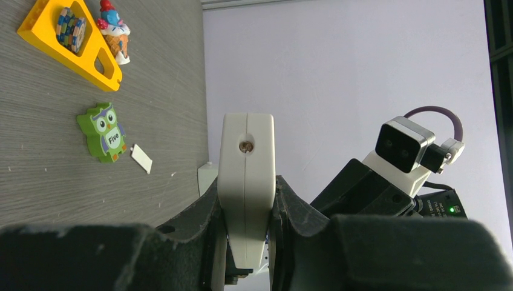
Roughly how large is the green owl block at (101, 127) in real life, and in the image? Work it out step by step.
Physical size ≈ 7.2 cm
Edges: (93, 108), (115, 161)
Size in pixels = sqrt((115 - 93)^2 + (161 - 108)^2) = 57 px
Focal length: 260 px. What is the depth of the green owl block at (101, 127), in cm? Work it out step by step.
Depth = focal length * physical size / size in pixels = 260 * 7.2 / 57 = 32.8 cm
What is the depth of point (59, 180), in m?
0.275
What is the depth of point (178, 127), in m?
0.612
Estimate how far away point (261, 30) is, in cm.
89.8
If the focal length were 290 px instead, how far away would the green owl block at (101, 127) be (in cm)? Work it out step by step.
Depth = focal length * physical size / size in pixels = 290 * 7.2 / 57 = 36.6 cm
